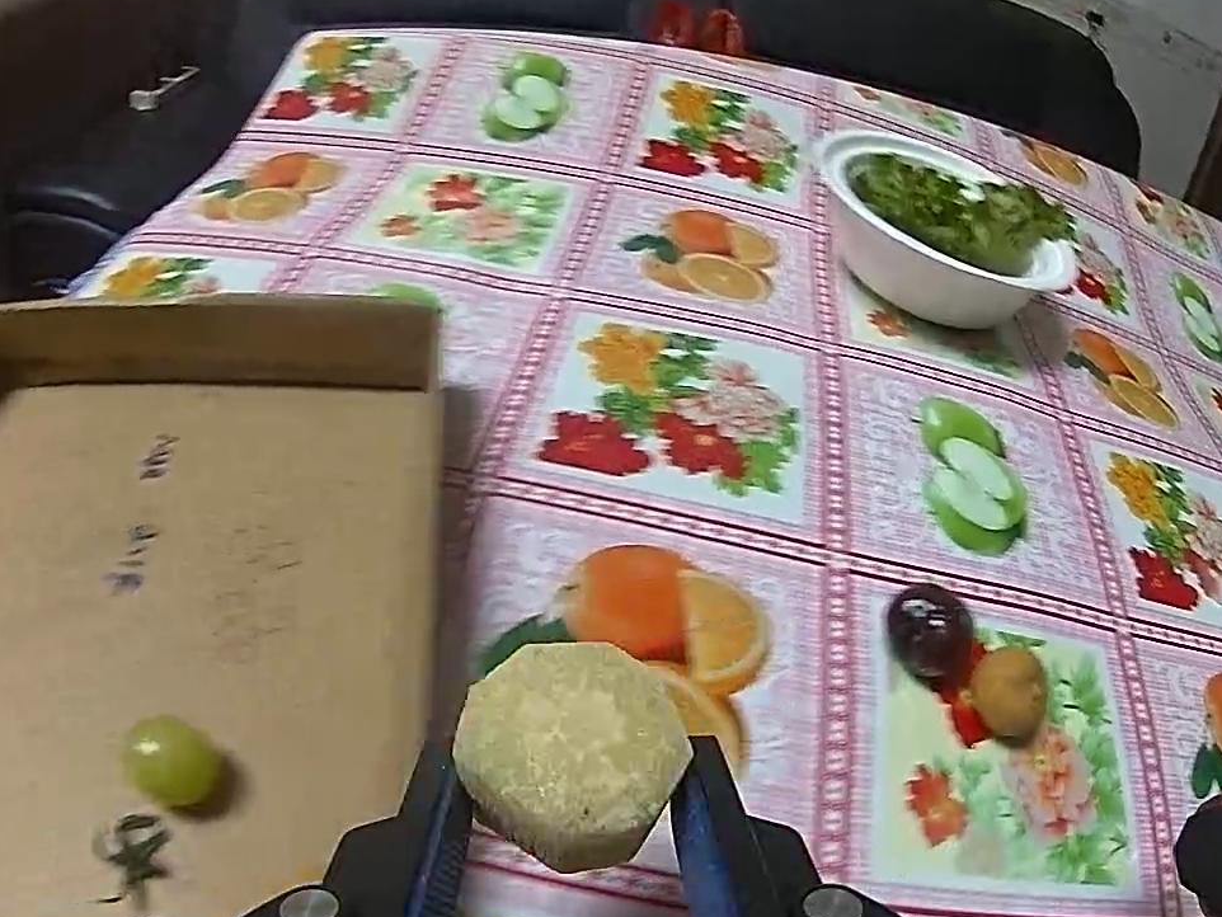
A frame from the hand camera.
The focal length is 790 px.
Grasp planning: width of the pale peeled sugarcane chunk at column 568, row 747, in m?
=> 0.032
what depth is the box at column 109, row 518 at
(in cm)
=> 22.9
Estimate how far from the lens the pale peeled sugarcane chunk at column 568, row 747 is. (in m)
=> 0.104
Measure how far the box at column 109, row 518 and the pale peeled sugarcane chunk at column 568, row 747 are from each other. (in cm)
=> 20.1
